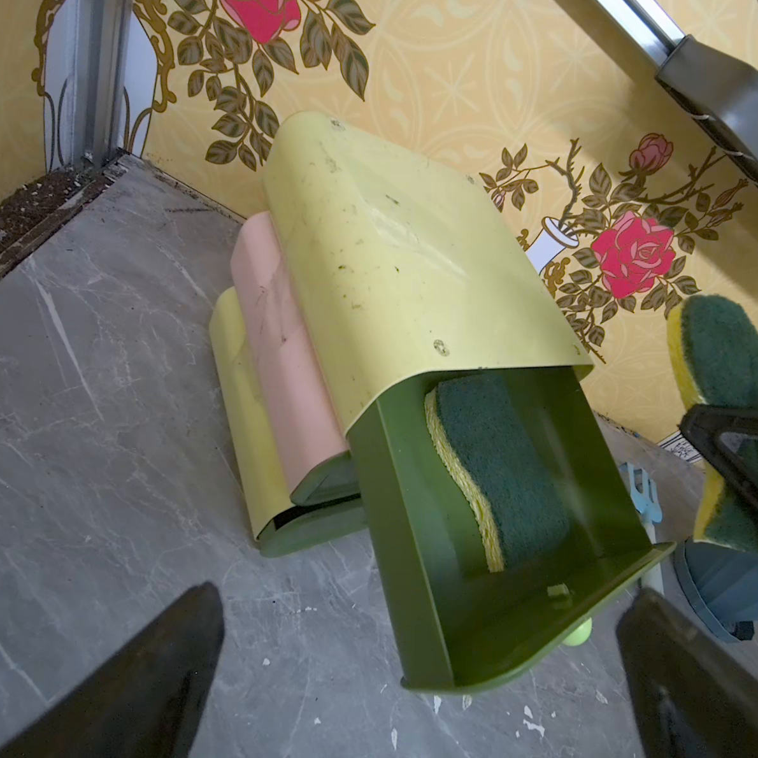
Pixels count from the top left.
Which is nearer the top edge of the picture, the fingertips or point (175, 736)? The fingertips
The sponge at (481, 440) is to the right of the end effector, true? Yes
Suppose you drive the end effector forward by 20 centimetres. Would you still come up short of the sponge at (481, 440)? No
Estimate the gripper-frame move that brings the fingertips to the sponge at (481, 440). Right 4.2 centimetres, then down 7.0 centimetres, then forward 15.8 centimetres
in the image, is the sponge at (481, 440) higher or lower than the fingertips Higher
